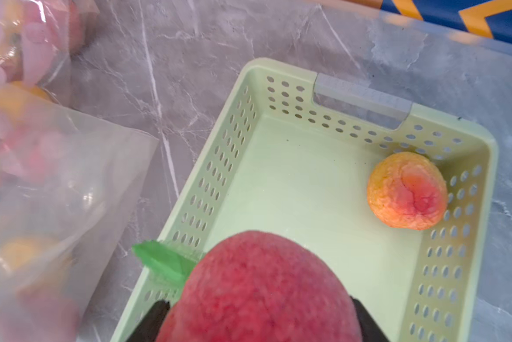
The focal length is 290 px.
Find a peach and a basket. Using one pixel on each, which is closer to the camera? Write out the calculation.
Peach: pixel (405, 189), depth ≈ 23.4 cm
Basket: pixel (291, 152), depth ≈ 31.7 cm
Depths: 23.4 < 31.7
Answer: peach
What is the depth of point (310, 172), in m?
0.308
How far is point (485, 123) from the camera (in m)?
0.307
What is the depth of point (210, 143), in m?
0.246
